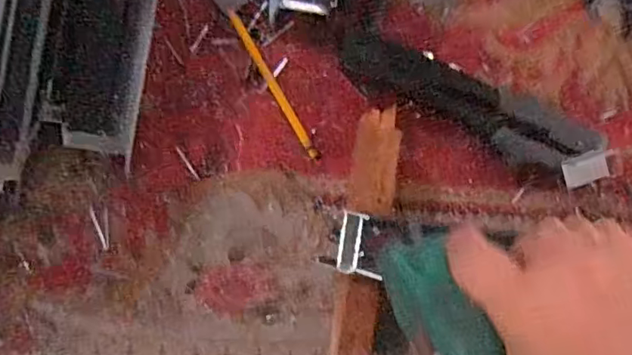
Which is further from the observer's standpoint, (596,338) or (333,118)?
(333,118)

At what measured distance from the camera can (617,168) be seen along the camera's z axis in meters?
0.519

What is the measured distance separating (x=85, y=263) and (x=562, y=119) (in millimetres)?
443

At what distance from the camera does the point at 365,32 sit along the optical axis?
480mm

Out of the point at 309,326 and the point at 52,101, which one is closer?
the point at 52,101

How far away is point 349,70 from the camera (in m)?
0.484

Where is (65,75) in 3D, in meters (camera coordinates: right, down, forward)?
(-0.197, -0.080, 0.427)

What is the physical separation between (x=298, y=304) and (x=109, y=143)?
0.215 m

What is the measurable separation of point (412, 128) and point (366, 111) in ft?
0.143

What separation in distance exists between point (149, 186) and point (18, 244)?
0.384 feet

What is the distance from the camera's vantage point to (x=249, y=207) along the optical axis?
491mm

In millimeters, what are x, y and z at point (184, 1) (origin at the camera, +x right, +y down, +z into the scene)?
(-112, -150, 464)

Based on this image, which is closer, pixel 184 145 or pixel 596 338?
pixel 596 338

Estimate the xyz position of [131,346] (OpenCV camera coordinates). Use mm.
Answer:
(-160, 147, 478)

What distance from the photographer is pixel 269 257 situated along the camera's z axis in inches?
19.47

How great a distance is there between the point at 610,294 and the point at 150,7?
0.398 meters

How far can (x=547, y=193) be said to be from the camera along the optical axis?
0.507m

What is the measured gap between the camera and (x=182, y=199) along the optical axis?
0.480 metres

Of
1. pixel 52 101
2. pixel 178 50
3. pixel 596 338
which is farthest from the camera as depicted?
pixel 178 50

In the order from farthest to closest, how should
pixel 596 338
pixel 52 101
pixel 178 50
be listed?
pixel 178 50, pixel 52 101, pixel 596 338

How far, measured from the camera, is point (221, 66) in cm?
47.8

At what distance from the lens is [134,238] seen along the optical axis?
0.476 meters

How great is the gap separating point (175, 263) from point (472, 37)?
13.23 inches
